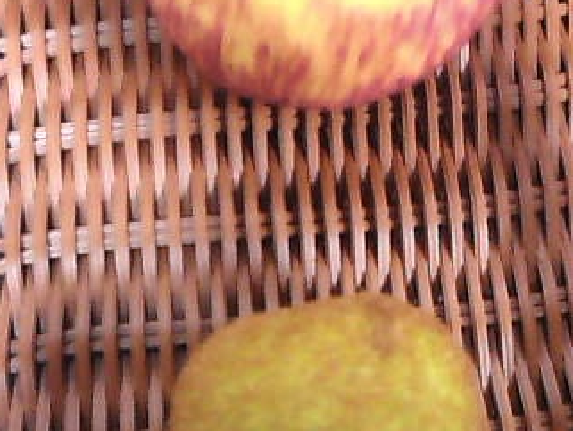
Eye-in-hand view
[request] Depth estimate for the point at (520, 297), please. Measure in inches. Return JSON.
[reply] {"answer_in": 6.6}
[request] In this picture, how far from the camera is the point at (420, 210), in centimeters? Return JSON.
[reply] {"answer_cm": 17.2}
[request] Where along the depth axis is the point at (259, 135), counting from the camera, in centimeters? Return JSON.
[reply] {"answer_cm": 17.5}
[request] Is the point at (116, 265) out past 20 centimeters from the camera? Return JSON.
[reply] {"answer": false}
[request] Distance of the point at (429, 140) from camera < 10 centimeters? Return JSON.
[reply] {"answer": false}
